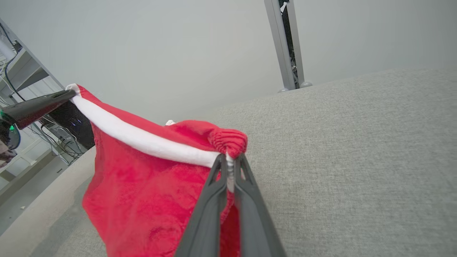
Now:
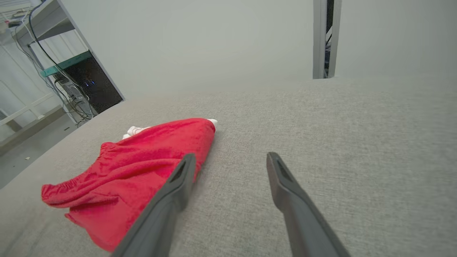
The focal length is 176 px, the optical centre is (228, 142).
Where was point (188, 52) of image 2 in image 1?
[162, 81]
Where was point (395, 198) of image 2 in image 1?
[344, 232]
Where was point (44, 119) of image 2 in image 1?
[37, 164]
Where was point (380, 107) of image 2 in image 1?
[333, 121]
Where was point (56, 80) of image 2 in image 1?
[42, 125]
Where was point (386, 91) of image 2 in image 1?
[340, 100]
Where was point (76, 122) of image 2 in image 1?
[68, 163]
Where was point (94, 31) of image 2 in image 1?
[69, 75]
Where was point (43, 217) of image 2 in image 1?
out of view
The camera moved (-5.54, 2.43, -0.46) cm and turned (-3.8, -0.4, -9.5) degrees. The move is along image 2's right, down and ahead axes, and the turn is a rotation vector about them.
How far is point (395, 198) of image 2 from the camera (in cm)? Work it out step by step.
Same point in image 1: (344, 232)
Lens distortion: too large to triangulate
Depth ≈ 12.7 cm
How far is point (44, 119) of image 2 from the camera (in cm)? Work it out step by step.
Same point in image 1: (37, 164)
Lens distortion: too large to triangulate
Depth ≈ 176.5 cm
